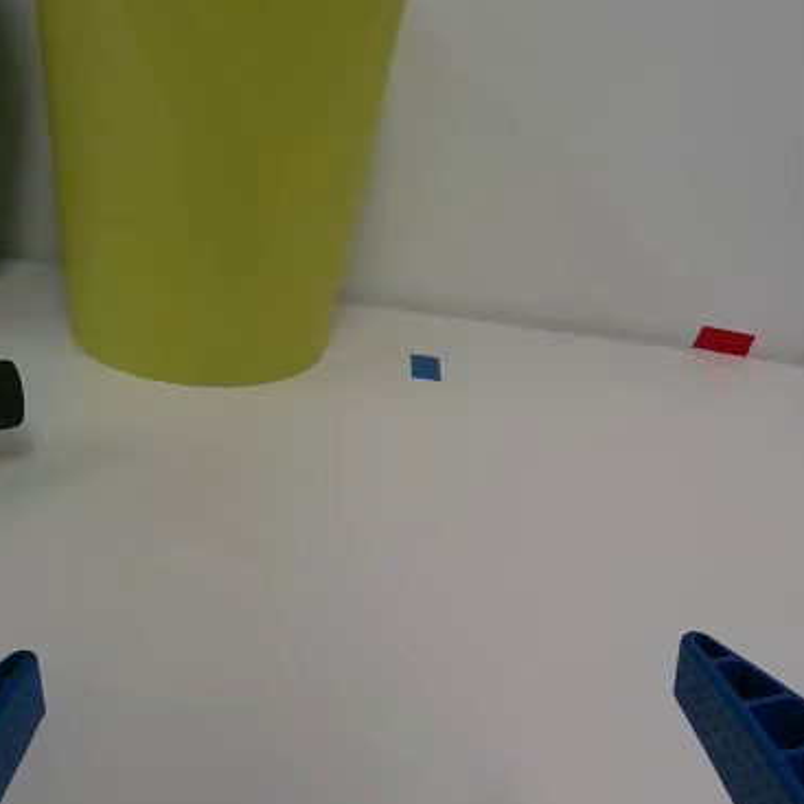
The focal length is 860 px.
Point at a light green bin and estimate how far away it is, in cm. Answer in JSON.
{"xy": [215, 143], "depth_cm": 40.9}
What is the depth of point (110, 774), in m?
0.249
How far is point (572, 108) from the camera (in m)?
0.574
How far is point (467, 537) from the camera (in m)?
0.387
